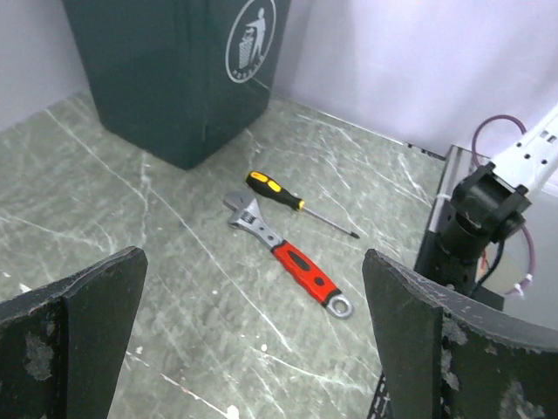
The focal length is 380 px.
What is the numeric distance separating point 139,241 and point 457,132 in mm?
638

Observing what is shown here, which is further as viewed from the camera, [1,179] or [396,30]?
[396,30]

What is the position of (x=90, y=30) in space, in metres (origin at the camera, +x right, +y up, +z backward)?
(-0.263, 0.250, -0.514)

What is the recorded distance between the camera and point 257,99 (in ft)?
2.269

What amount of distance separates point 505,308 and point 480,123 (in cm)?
37.3

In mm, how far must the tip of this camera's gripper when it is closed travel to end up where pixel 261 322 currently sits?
337

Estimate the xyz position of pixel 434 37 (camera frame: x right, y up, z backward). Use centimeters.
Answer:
(27.6, 30.6, -67.4)

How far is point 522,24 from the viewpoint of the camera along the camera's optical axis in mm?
607

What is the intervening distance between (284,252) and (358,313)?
0.126 metres

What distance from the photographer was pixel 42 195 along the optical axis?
0.547 m

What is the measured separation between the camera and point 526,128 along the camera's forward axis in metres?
0.701

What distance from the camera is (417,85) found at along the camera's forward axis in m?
0.740

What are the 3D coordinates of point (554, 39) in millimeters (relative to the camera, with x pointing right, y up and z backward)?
(433, 267, -600)

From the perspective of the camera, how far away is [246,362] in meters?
0.427

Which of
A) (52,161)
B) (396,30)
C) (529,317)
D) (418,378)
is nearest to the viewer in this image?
(418,378)

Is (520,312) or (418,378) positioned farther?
(520,312)

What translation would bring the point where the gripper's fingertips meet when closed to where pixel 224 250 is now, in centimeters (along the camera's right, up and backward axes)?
(-6.6, -4.0, -37.8)

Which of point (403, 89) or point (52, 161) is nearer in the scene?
point (52, 161)

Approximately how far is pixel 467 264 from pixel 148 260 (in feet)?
1.493

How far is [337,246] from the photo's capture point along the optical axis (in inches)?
22.15

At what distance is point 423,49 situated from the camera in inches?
27.35

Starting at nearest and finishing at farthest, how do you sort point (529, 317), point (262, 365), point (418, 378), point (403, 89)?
point (418, 378) < point (262, 365) < point (529, 317) < point (403, 89)

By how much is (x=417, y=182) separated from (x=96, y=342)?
668 mm

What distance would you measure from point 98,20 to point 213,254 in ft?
1.147

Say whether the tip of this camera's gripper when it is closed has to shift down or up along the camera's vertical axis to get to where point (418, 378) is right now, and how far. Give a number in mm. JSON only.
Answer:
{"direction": "down", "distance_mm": 24}

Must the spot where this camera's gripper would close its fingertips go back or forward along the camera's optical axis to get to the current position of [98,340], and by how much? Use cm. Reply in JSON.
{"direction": "back", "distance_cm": 4.3}

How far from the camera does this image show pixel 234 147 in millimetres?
687
